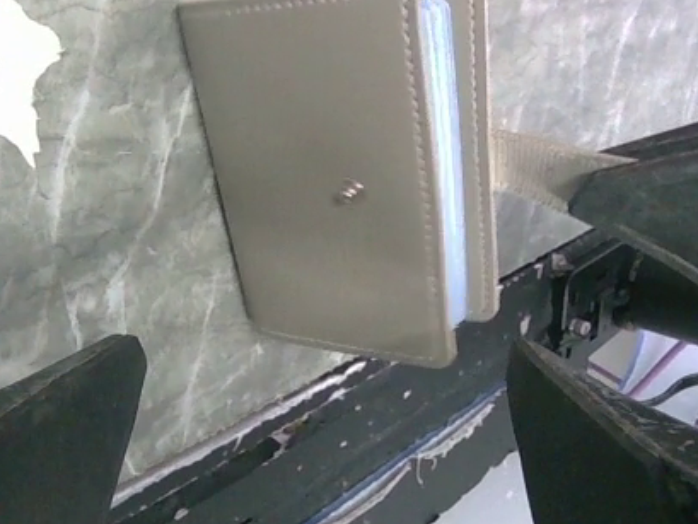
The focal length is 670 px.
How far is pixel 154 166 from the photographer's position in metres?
0.191

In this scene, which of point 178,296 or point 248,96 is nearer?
point 248,96

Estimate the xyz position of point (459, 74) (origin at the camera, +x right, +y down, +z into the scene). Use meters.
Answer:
(0.029, -0.049, 0.176)

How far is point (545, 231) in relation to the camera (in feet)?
1.205

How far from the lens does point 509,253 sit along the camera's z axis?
1.132 ft

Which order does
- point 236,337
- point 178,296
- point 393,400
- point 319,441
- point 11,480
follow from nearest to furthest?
1. point 11,480
2. point 178,296
3. point 236,337
4. point 319,441
5. point 393,400

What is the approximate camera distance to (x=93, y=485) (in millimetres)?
114

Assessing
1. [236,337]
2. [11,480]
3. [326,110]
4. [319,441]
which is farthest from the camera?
[319,441]

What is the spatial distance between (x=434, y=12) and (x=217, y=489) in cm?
17.2

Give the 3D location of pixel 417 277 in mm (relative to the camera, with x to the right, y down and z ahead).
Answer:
(19, 4, 185)

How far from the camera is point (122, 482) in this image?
206mm

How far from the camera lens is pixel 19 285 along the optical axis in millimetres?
171

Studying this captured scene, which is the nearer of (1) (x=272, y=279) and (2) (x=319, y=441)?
(1) (x=272, y=279)

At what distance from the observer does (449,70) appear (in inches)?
6.78

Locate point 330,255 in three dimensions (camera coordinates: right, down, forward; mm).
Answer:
(-6, -2, 197)

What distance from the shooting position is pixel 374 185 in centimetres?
17.9

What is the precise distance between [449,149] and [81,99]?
96 mm

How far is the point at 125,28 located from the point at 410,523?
0.846ft

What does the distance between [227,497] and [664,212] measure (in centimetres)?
17.3

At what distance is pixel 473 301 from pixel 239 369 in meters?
0.085

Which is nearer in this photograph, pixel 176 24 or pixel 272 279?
pixel 176 24

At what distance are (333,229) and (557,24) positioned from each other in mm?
202

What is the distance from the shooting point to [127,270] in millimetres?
192
